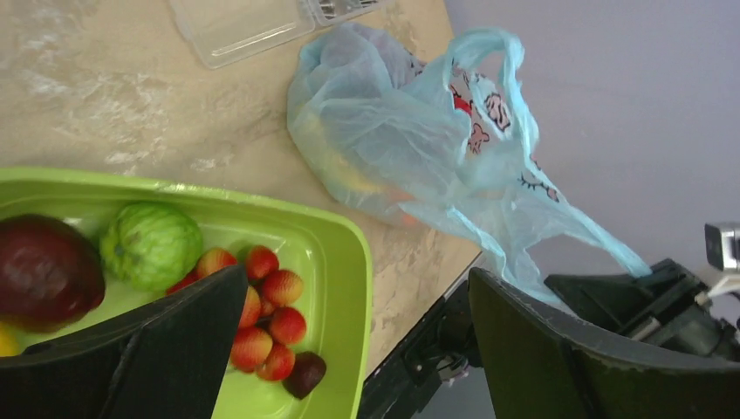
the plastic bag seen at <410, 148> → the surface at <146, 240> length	9.2 in
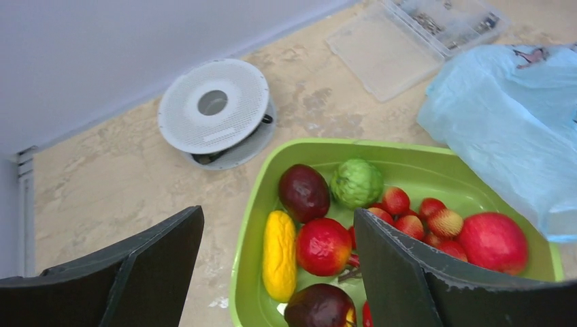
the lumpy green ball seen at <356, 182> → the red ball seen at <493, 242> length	6.7 in
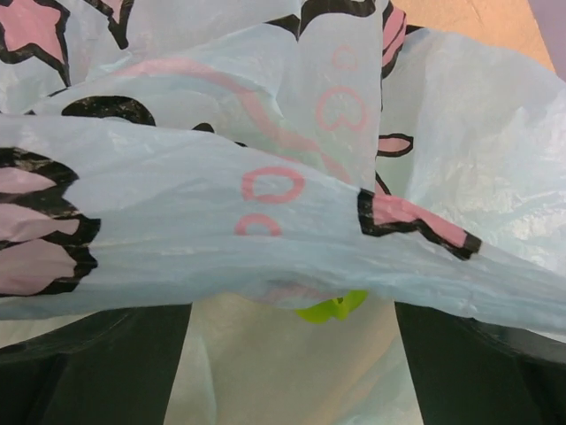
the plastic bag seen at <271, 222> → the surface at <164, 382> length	2.6 in
